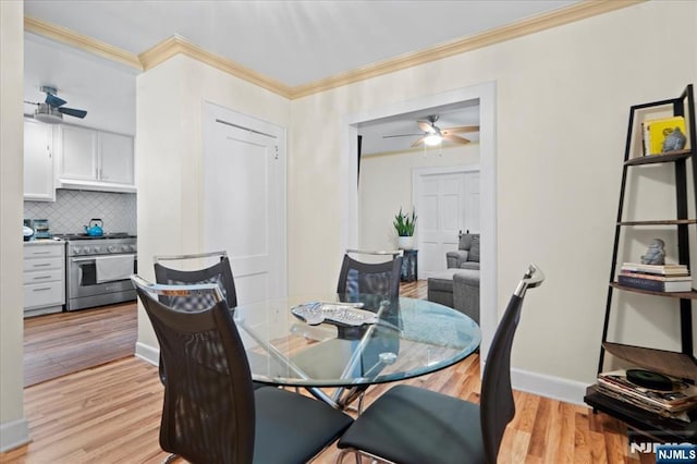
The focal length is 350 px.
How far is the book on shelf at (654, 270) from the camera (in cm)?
179.3
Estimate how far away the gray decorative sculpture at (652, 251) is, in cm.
186.7
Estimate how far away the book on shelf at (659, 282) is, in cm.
178.0
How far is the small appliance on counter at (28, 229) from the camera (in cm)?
443.4
